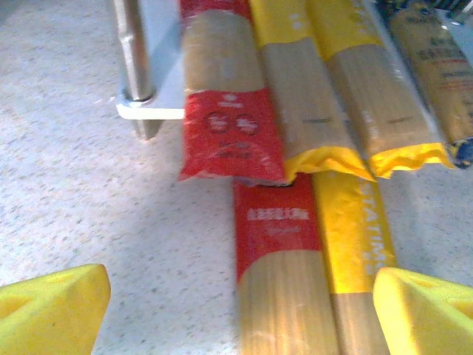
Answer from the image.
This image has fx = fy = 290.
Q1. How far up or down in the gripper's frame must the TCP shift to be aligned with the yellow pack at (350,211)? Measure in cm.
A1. down 9.6

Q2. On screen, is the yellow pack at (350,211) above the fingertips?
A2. Yep

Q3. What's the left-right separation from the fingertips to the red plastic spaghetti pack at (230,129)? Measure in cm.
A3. left 0.9

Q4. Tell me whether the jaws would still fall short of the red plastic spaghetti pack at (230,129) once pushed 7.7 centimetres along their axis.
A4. Yep

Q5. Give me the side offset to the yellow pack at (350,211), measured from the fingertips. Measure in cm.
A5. right 11.5

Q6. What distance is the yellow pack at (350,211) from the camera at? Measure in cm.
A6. 30.1

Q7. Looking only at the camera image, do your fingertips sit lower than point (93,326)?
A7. Nope

